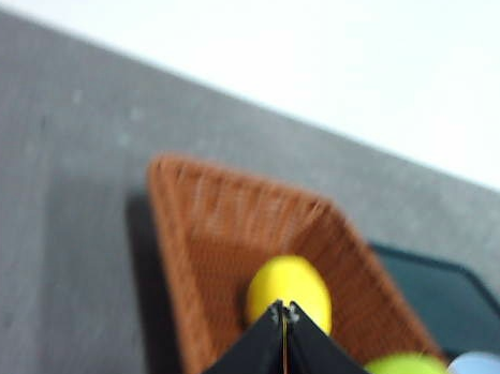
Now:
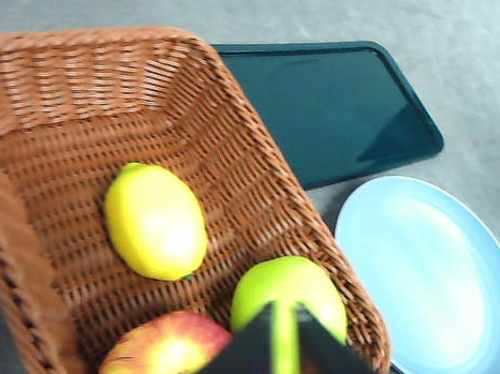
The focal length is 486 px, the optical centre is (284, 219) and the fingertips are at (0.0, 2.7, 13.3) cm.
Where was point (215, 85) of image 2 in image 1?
[340, 237]
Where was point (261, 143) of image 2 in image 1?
[375, 278]
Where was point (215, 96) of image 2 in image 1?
[339, 246]
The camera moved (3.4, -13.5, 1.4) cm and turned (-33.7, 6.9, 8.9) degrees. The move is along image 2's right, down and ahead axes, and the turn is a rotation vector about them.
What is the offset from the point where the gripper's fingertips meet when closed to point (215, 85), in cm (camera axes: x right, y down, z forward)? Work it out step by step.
Same point in image 1: (340, 237)
Lens distortion: small
Corrected for the turn = (340, 237) rotated by (33.7, -6.9, -8.9) degrees = (261, -84)
Parallax in y = -84 − 85 = -169 px
Pixels from centre = -84 − 219 = -303 px
Depth = (focal length × move down − pixels from centre × move ahead) ÷ parallax = (486 × (-13.5) − (-303) × 1.4) ÷ (-169) = (-6561 − (-424.2)) ÷ (-169) = -6136.8 ÷ (-169) = 36.3 cm
Right of the camera = (x − centre x) × depth ÷ focal length = (215 − 284) × 36.3 ÷ 486 = -5.2 cm
Down from the camera = (y − centre y) × depth ÷ focal length = (85 − 219) × 36.3 ÷ 486 = -10.0 cm
From the fingertips = (right, down, depth) − fingertips = (-5.2, -10.0, 36.3) − (0.0, 2.7, 13.3) = (-5.2, -12.7, 23.0) cm
Between the fingers? no
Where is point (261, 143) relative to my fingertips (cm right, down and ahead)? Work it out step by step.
Same point in image 1: (375, 278)
Lens distortion: small
Corrected for the turn = (375, 278) rotated by (33.7, -6.9, -8.9) degrees = (306, -36)
Parallax in y = -36 − 143 = -179 px
Pixels from centre = -36 − 219 = -255 px
Depth = (focal length × move down − pixels from centre × move ahead) ÷ parallax = (486 × (-13.5) − (-255) × 1.4) ÷ (-179) = (-6561 − (-357)) ÷ (-179) = -6204 ÷ (-179) = 34.7 cm
Right of the camera = (x − centre x) × depth ÷ focal length = (261 − 284) × 34.7 ÷ 486 = -1.6 cm
Down from the camera = (y − centre y) × depth ÷ focal length = (143 − 219) × 34.7 ÷ 486 = -5.4 cm
From the fingertips = (right, down, depth) − fingertips = (-1.6, -5.4, 34.7) − (0.0, 2.7, 13.3) = (-1.6, -8.1, 21.4) cm
Between the fingers? no
